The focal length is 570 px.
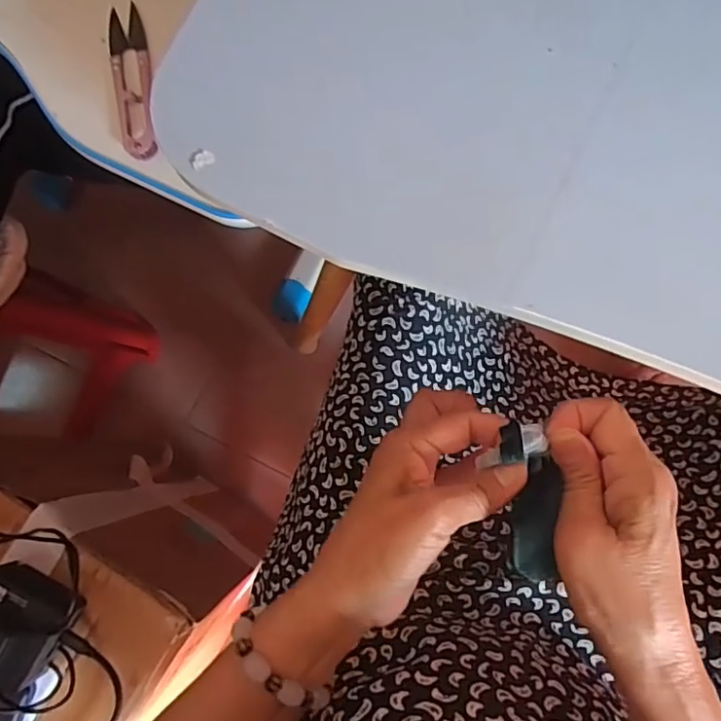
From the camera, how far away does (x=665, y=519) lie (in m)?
0.25

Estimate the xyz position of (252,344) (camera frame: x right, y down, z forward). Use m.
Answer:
(-0.183, -0.026, 0.967)

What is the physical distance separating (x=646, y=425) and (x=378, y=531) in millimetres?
374

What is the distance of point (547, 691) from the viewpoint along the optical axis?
32.4 cm

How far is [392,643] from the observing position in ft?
1.14

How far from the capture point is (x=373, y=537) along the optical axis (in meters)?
0.26

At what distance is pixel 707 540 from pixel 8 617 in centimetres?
55.4

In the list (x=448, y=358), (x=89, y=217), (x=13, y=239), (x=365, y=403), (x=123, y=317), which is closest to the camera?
(x=365, y=403)

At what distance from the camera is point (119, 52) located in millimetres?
361

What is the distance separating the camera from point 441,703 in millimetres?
296

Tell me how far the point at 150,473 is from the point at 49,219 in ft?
1.77

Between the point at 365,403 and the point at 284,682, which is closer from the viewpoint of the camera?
the point at 284,682

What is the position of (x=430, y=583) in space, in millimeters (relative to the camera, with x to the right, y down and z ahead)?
(49, 156, 391)

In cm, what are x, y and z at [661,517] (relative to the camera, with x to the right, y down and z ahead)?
(13.5, 7.1, 25.1)

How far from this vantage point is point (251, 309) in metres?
0.95

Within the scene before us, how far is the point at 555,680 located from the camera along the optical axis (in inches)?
13.20

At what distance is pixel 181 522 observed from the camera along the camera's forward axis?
0.67 meters

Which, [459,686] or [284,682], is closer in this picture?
[284,682]

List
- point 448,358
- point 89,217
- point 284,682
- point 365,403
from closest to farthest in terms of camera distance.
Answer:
point 284,682 → point 365,403 → point 448,358 → point 89,217

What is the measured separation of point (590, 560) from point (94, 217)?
83.4 cm

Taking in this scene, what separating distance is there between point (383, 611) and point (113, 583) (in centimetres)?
35.1

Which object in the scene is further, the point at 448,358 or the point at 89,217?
the point at 89,217
